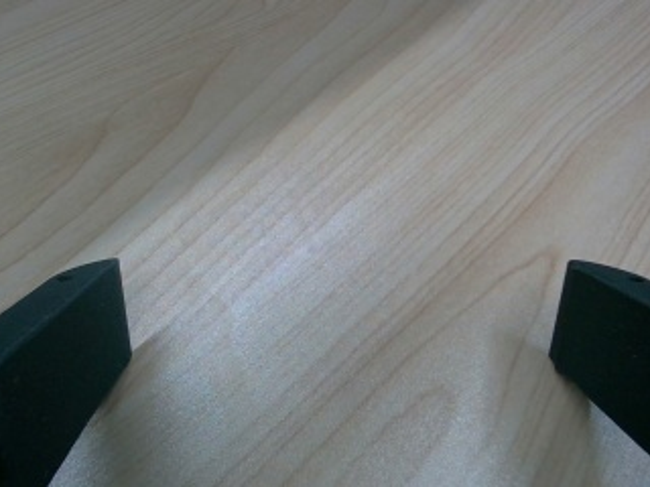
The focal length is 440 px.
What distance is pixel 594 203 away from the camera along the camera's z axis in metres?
0.17

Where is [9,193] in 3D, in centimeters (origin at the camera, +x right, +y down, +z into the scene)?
(-12.1, -1.9, 16.2)

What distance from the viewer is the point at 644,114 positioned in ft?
0.66

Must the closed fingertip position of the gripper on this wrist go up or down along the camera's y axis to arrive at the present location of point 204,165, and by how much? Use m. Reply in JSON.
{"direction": "up", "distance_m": 0.039}

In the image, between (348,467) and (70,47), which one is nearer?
(348,467)

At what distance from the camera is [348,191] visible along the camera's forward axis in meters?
0.17

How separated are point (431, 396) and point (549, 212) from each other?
0.283 ft

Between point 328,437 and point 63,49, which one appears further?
point 63,49

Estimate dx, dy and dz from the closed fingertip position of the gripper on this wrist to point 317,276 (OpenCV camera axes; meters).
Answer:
(-0.006, 0.004, 0.033)

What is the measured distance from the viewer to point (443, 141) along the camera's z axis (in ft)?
0.61

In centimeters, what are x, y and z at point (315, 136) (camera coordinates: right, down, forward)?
(-0.4, -4.5, 18.5)

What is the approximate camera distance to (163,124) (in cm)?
18.7

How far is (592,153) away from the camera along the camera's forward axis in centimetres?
18.4

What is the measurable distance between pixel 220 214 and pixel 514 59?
16.4 cm

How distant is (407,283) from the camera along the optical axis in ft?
0.48

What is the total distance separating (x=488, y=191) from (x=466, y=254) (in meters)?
0.03

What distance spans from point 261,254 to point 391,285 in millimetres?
45

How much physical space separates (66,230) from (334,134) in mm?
110

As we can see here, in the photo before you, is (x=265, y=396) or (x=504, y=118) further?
(x=504, y=118)

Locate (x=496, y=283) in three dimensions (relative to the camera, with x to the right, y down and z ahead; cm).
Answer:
(5.7, 1.3, 14.9)

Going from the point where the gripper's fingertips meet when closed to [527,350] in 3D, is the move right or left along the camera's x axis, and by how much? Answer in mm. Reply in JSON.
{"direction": "right", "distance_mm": 57}

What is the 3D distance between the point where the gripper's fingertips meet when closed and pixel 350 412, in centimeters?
4.1

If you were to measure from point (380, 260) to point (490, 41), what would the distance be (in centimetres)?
14.7

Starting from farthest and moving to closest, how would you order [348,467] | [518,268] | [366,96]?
[366,96]
[518,268]
[348,467]

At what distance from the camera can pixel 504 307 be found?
5.66 inches

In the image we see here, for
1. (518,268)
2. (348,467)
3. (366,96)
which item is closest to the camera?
(348,467)

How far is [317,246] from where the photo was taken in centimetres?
15.4
